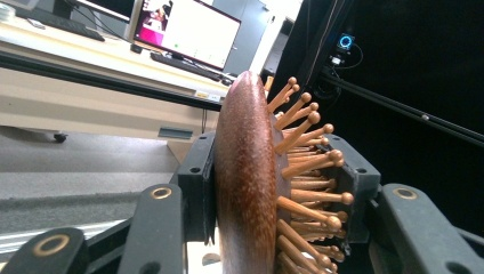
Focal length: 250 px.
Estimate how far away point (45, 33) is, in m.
0.963
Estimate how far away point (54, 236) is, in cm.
5.8
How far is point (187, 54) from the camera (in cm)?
162.0
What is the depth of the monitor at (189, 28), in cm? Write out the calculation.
Actual size ≈ 61.7 cm
Opposite edges: (138, 13), (233, 42)
Size in the image = √((233 − 138)² + (42 − 13)²) = 99 px
Distance = focal length × actual size ÷ size in the image = 250 × 61.7 ÷ 99 = 155.8 cm
